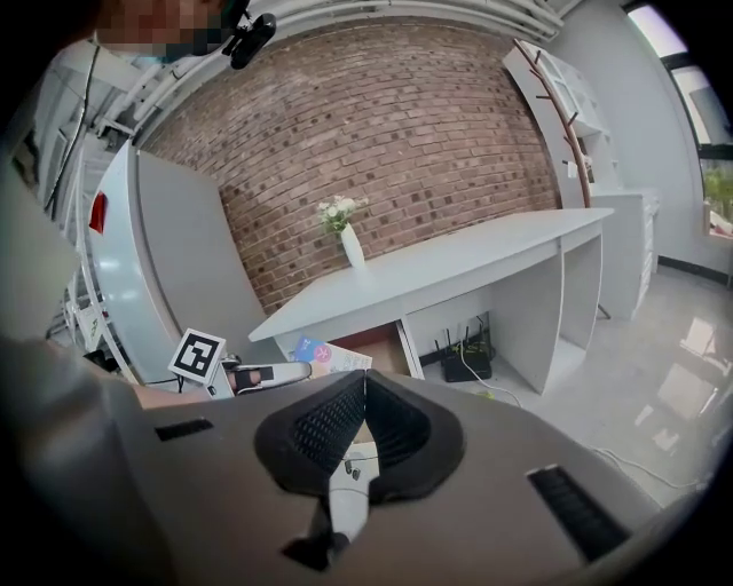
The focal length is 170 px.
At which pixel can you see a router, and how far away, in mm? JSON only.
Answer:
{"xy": [465, 345], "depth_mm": 951}

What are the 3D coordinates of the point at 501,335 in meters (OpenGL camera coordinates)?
(0.714, -0.252, -0.789)

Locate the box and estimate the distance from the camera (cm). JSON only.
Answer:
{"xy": [328, 357], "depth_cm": 26.8}

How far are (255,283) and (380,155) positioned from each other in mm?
950

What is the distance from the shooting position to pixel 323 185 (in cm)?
76.2

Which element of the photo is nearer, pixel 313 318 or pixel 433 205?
pixel 313 318

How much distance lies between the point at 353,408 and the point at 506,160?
1345mm

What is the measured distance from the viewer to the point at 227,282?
2.142 ft

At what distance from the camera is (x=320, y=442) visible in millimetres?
64

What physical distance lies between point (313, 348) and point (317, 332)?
10.7cm

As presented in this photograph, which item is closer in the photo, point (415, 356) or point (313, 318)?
point (313, 318)

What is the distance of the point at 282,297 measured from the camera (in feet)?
2.968

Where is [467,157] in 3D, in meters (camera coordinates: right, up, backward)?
(0.537, 0.719, -0.731)

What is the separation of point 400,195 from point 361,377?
34.54 inches

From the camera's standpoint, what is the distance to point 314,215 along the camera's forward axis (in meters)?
0.800

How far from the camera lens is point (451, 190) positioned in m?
0.783

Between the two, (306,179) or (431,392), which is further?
(306,179)

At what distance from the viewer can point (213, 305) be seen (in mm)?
540

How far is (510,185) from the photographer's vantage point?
77.2cm
